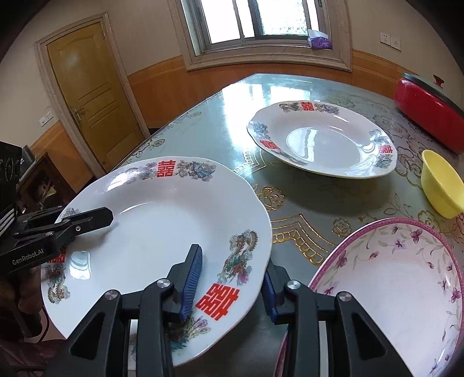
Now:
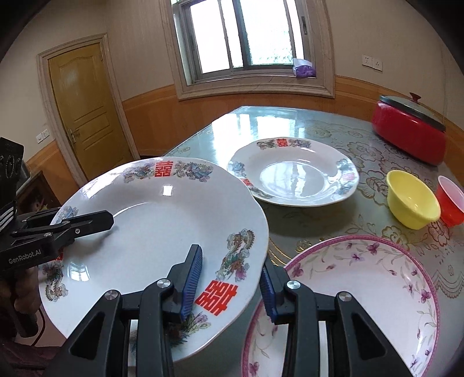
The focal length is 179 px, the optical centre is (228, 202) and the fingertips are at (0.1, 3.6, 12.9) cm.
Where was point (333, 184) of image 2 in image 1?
[370, 156]
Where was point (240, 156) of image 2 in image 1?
[261, 118]
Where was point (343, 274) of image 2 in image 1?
[385, 264]
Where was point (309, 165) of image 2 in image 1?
[340, 133]
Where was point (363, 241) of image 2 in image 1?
[408, 226]
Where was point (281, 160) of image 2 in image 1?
[308, 124]
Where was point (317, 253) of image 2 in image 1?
[363, 238]
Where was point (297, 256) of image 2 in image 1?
[342, 242]
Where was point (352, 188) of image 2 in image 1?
[392, 162]
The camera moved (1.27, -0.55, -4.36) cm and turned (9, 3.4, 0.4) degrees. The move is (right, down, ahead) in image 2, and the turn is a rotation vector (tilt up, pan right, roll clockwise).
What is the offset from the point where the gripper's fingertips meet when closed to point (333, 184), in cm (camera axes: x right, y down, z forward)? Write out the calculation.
Same point in image 1: (370, 156)
Lens distortion: too large to triangulate
Depth by eye ≈ 22.8 cm
Right of the camera ≈ 15.5 cm
Down from the camera ≈ -2.6 cm
Offset = (right, down, depth) - fingertips = (15.5, -2.6, 22.8) - (0.1, 3.6, 12.9) = (15.4, -6.2, 9.9) cm
Between the fingers? no
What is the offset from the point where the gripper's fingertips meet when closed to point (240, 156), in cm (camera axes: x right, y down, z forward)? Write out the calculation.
Same point in image 1: (261, 118)
Lens distortion: small
Without the rotation = (261, 118) rotated by (-9, -3.4, -0.4) degrees = (248, 151)
Shift in x = 248 - 240 = 8 px, too small to triangulate
Depth by eye ≈ 29.3 cm
Right of the camera ≈ 2.1 cm
Down from the camera ≈ -7.6 cm
Offset = (right, down, depth) - fingertips = (2.1, -7.6, 29.3) - (0.1, 3.6, 12.9) = (2.0, -11.2, 16.4) cm
Between the fingers? no
